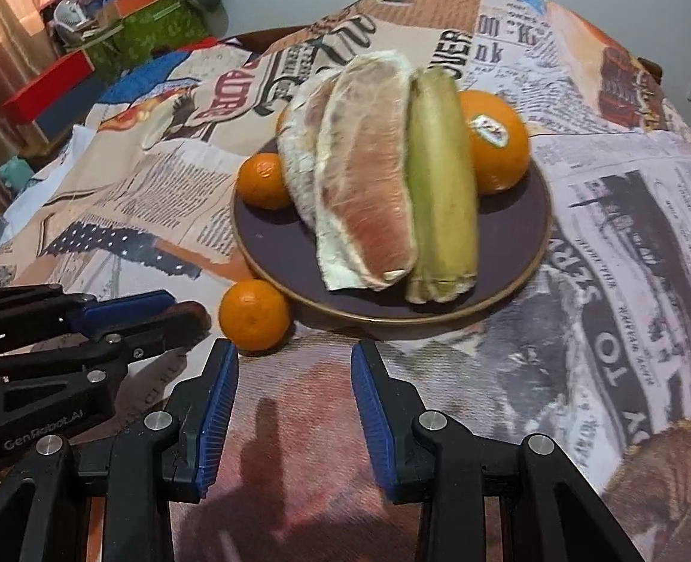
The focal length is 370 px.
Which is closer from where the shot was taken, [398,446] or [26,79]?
[398,446]

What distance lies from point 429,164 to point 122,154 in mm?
336

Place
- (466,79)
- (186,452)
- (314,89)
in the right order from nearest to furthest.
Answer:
(186,452) → (314,89) → (466,79)

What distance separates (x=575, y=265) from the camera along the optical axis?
176 mm

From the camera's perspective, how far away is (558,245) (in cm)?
18.7

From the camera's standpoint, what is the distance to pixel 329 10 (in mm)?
1214

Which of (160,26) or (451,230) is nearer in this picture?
(451,230)

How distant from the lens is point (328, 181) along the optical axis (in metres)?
0.172

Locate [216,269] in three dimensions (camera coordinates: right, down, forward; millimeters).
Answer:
(-74, -6, 206)

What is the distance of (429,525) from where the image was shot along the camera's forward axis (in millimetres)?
55

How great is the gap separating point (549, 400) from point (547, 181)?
144 mm

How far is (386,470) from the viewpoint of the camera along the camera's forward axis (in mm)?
73

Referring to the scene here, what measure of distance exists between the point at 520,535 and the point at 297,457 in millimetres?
99

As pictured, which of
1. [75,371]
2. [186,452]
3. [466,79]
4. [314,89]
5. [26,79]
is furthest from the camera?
[26,79]

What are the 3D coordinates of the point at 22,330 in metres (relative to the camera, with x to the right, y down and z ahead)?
(-0.153, 0.027, 0.126)

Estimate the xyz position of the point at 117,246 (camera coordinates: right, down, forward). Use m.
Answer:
(-0.149, -0.022, 0.210)

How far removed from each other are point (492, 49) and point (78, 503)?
0.519 m

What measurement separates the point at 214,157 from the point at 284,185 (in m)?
0.105

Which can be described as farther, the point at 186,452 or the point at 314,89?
the point at 314,89

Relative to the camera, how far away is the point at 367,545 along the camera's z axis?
0.366 ft

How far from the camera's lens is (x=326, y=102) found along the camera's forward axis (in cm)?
18.5

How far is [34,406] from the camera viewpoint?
80 millimetres

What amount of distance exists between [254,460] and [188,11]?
1.772 metres
